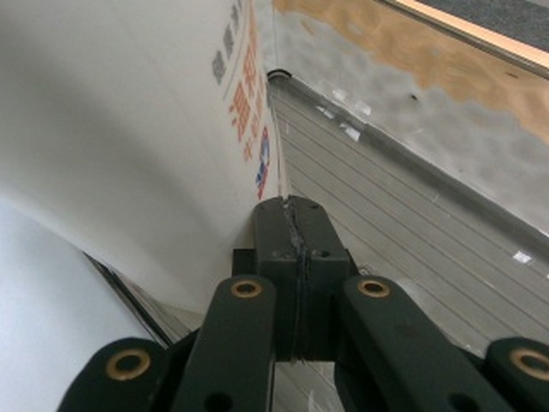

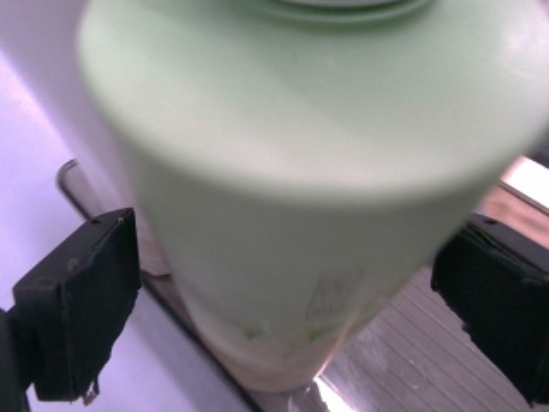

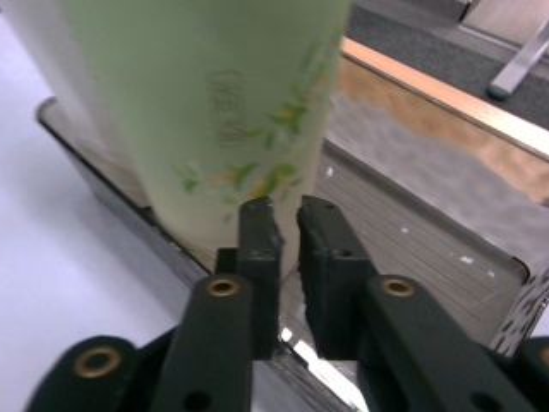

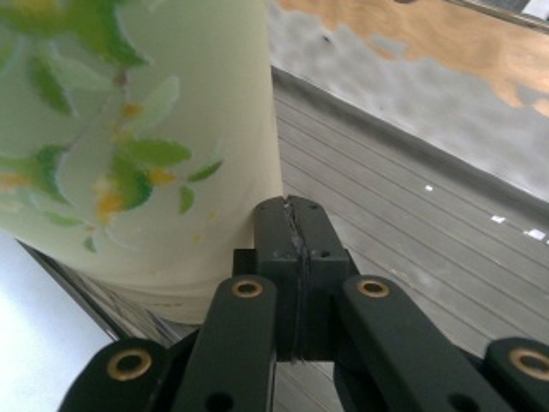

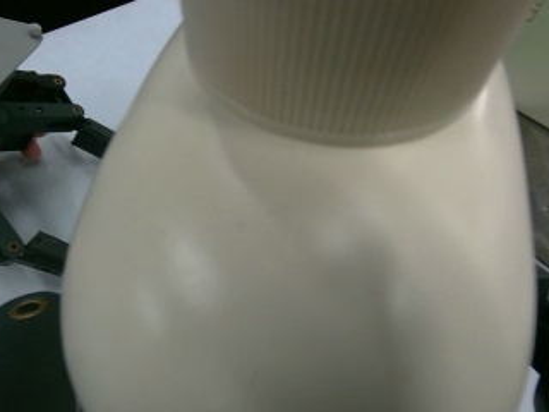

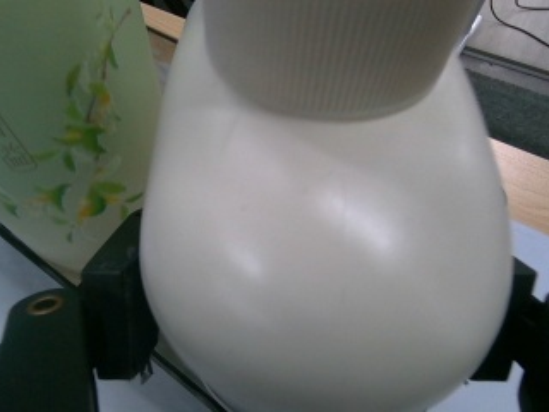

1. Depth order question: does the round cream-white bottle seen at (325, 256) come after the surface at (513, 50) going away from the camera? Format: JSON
{"result": false}
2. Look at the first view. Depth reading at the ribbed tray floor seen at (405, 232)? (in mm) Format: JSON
{"result_mm": 188}
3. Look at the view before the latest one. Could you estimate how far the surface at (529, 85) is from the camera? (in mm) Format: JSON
{"result_mm": 188}
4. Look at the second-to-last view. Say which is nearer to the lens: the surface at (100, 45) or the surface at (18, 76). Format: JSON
{"result": "surface at (18, 76)"}
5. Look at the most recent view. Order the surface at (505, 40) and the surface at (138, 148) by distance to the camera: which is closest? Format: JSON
{"result": "surface at (138, 148)"}
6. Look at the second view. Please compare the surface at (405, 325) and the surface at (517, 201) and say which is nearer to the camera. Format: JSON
{"result": "surface at (517, 201)"}
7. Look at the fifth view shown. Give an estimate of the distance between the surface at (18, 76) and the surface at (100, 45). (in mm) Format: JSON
{"result_mm": 159}
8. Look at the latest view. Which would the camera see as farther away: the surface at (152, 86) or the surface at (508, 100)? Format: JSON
{"result": "surface at (508, 100)"}
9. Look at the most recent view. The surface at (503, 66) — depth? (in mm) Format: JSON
{"result_mm": 1371}
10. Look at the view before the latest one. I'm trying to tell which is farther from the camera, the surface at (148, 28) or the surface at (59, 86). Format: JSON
{"result": "surface at (148, 28)"}
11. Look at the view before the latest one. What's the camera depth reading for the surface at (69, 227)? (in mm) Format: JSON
{"result_mm": 238}
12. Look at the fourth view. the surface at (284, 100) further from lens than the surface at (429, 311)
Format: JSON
{"result": true}
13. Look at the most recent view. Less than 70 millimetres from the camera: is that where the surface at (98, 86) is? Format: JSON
{"result": false}
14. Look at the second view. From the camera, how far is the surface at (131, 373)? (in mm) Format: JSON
{"result_mm": 198}
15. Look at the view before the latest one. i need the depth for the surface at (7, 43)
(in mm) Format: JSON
{"result_mm": 160}
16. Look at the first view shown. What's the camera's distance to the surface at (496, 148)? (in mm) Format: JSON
{"result_mm": 171}
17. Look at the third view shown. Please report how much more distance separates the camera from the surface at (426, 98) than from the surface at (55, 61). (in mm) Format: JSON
{"result_mm": 57}
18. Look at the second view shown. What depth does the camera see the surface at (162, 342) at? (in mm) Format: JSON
{"result_mm": 207}
